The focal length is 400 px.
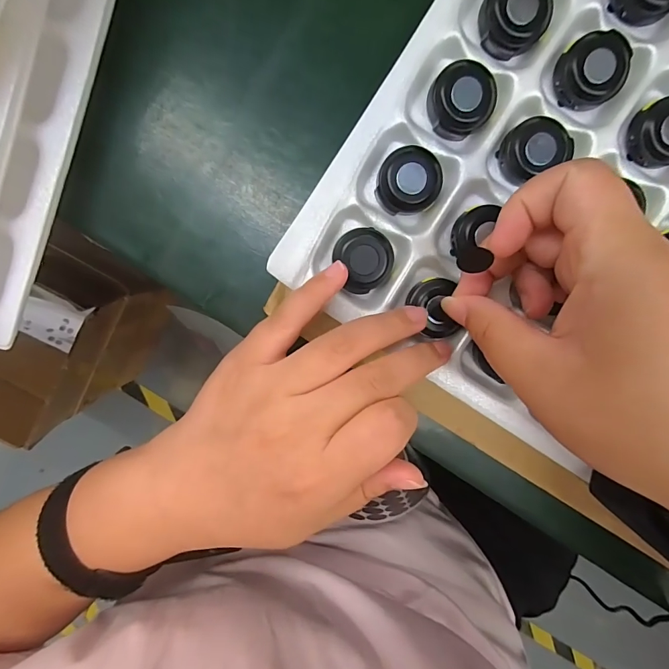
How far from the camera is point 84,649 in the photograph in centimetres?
17.3

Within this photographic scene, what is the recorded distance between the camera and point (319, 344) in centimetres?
16.5

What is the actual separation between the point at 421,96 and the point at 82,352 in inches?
24.50

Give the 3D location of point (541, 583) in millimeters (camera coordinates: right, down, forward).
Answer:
(205, 246, 392)

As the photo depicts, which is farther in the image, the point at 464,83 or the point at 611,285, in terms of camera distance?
the point at 464,83

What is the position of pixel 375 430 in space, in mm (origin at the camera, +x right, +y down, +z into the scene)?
(16, 37, 152)

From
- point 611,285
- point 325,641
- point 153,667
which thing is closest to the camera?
point 611,285

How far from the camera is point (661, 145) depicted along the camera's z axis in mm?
183

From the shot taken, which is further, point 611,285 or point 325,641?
point 325,641

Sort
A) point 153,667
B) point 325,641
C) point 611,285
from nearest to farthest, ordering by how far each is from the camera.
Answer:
point 611,285, point 153,667, point 325,641

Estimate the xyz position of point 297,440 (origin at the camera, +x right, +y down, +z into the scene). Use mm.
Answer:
(-14, 42, 155)

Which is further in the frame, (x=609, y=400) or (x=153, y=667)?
(x=153, y=667)

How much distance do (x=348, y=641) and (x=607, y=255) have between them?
0.675 ft

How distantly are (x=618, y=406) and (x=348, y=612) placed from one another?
6.93 inches

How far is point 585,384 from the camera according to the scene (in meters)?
0.126

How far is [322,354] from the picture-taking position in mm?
163

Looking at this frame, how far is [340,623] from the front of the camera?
20.5 cm

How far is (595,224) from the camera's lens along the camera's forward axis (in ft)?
0.411

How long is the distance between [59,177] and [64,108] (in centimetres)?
2.9

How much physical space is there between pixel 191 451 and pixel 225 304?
0.248ft

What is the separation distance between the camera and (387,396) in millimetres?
162

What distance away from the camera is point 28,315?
32.54 inches

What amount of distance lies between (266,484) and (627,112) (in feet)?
0.752
